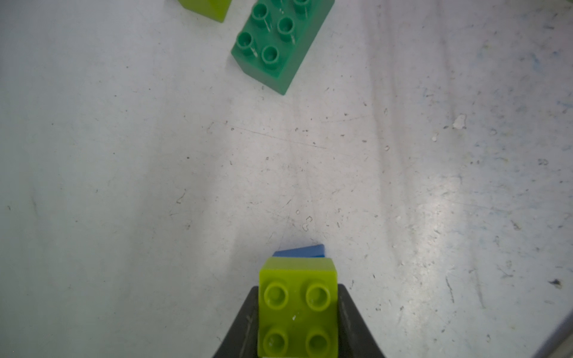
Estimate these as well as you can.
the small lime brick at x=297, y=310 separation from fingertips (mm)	23
